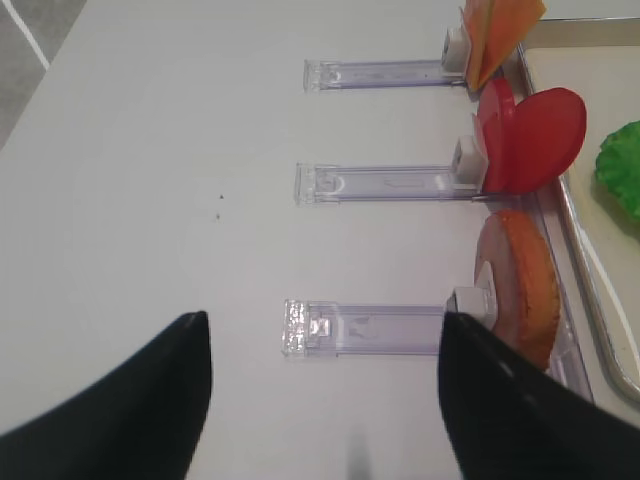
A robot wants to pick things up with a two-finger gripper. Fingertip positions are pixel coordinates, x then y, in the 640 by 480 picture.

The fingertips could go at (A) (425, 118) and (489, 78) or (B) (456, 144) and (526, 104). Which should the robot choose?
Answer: B

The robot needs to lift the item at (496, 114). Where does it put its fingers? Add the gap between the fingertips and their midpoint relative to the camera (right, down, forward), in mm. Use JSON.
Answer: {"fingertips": [[456, 132], [535, 134]], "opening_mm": 55, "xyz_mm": [126, -61, 357]}

